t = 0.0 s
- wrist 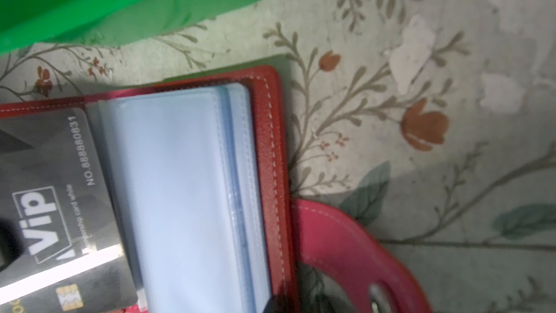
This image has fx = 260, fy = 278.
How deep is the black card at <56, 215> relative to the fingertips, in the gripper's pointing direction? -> approximately 2.6 cm
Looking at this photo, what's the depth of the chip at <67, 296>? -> approximately 11.5 cm
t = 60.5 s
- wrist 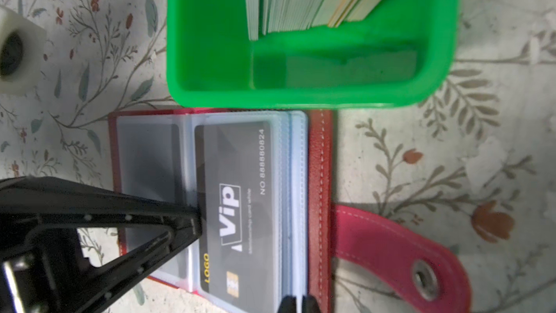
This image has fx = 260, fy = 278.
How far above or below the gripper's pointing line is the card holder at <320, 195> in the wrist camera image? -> up: 2.5 cm
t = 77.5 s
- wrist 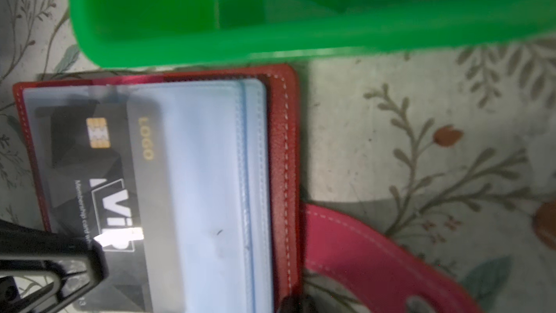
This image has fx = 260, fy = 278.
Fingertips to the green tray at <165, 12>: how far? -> approximately 10.0 cm
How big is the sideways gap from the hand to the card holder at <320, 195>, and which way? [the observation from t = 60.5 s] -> right: 1.0 cm
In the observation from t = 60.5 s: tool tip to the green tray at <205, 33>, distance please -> approximately 10.6 cm
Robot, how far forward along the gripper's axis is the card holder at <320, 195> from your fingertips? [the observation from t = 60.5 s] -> approximately 3.1 cm
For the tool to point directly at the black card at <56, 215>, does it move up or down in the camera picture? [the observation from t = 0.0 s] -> up
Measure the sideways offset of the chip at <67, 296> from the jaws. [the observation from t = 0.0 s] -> left: 10.1 cm
